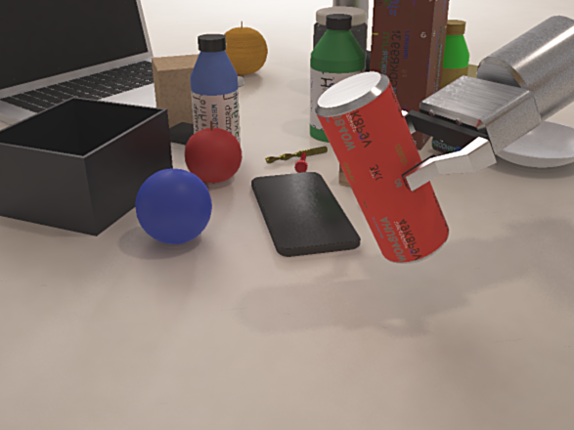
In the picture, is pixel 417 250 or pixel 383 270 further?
pixel 383 270

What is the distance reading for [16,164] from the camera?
603mm

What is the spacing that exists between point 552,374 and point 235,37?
0.746 meters

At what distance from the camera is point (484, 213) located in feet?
2.101

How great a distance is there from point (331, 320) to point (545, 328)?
15.4cm

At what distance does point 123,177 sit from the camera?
63.0 centimetres

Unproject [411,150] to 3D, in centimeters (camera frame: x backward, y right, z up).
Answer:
(-44.7, 8.4, 4.4)

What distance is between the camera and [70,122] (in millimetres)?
721

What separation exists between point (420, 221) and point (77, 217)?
1.042ft

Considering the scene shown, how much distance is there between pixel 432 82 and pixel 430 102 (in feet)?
0.947

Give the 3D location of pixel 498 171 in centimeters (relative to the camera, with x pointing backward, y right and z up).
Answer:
(-72.8, 23.2, 4.8)

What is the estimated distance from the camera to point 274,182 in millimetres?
688

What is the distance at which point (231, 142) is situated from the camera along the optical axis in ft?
2.240

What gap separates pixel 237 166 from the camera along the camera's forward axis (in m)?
0.692

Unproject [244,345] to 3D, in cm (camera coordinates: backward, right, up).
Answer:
(-46.6, -3.0, -9.2)

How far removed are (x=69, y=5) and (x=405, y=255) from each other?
2.496 feet

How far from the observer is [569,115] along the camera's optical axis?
887mm

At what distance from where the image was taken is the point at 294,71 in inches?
42.81

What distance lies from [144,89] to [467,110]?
2.028ft
